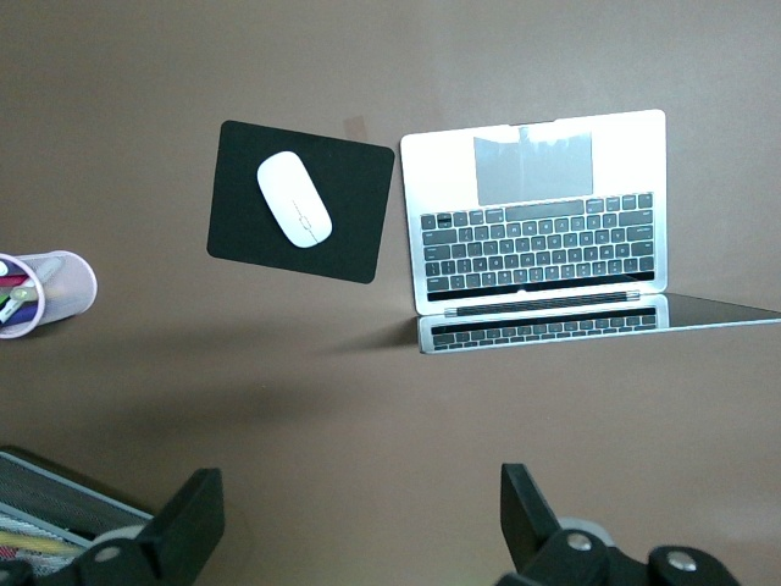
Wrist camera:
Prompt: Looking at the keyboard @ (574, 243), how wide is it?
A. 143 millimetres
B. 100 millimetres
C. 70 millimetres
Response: B

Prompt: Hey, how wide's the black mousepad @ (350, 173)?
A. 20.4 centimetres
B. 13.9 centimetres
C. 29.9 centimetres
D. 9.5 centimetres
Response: A

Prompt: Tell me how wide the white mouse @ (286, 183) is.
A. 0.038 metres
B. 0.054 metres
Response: B

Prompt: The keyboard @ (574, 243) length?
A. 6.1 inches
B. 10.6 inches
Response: B

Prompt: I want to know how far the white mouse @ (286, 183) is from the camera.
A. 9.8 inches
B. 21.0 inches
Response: B

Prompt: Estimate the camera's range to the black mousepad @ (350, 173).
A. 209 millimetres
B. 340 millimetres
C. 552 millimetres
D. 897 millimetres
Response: C

